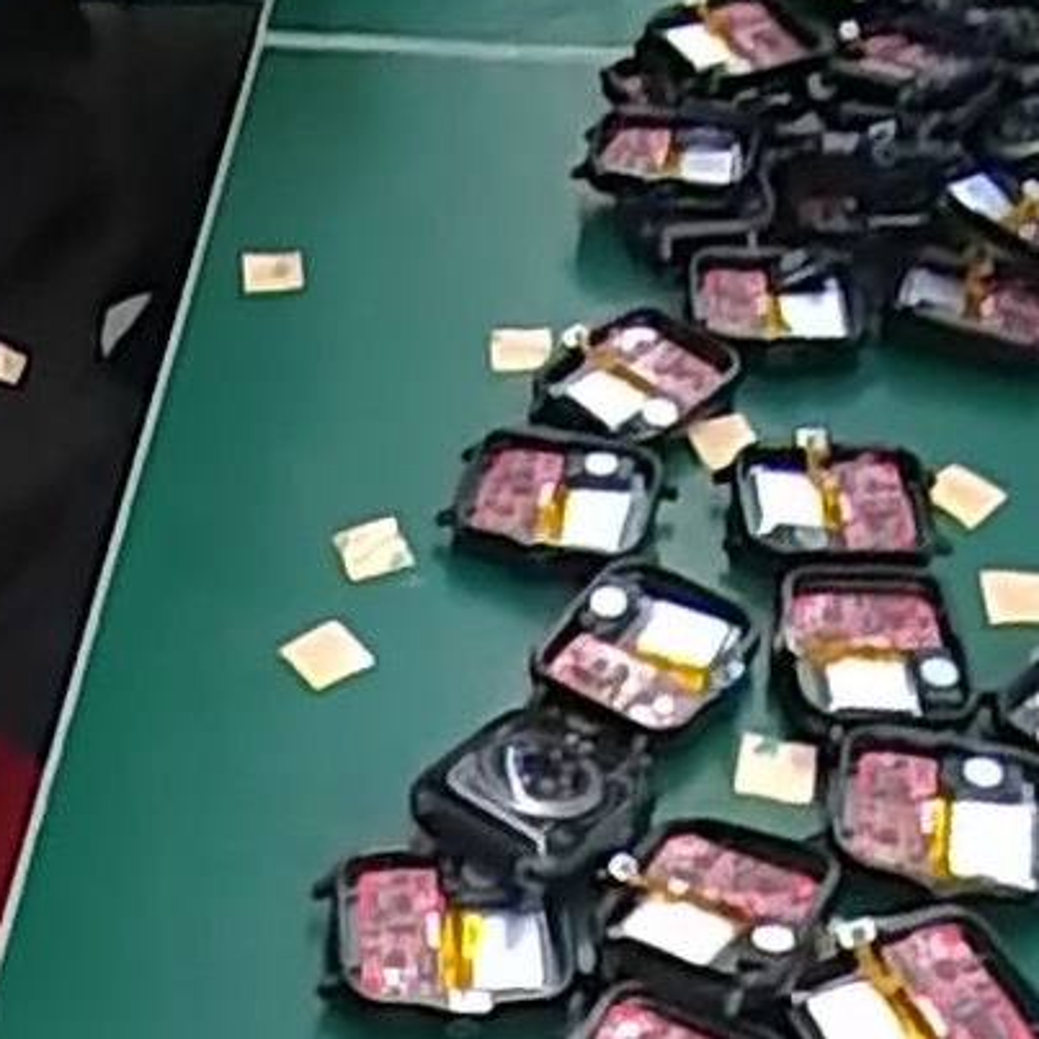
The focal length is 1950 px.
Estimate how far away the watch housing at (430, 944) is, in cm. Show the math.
Endpoints: (325, 925), (573, 946)
Real span ≈ 4.6 cm
Span in pixels = sqrt((573 - 325)^2 + (946 - 925)^2) = 249 px
Depth = focal length * real span / span in pixels = 1950 * 4.6 / 249 = 36.0 cm
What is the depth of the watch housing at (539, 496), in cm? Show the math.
Endpoints: (457, 483), (656, 516)
Real span ≈ 4.6 cm
Span in pixels = sqrt((656 - 457)^2 + (516 - 483)^2) = 202 px
Depth = focal length * real span / span in pixels = 1950 * 4.6 / 202 = 44.4 cm
